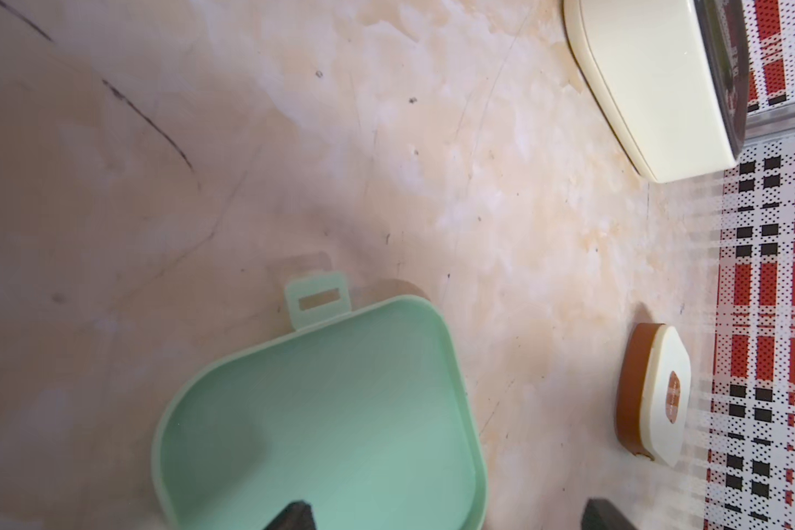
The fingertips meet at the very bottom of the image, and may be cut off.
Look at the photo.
> pointing at the lid @ 330,418: required horizontal and vertical move
Move 3.9 cm left and 0.0 cm up to align with the lid @ 330,418.
